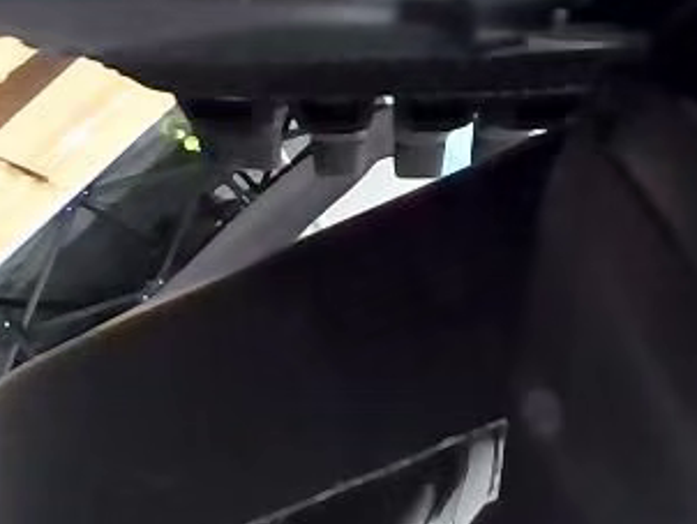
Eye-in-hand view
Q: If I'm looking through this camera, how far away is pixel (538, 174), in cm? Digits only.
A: 9.4
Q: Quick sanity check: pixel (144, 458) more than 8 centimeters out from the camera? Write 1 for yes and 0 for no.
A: 1
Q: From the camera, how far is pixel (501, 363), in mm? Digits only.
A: 104
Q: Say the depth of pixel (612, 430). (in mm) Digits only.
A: 63
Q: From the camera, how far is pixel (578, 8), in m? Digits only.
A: 0.060
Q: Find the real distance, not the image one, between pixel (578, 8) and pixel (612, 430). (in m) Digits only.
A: 0.038
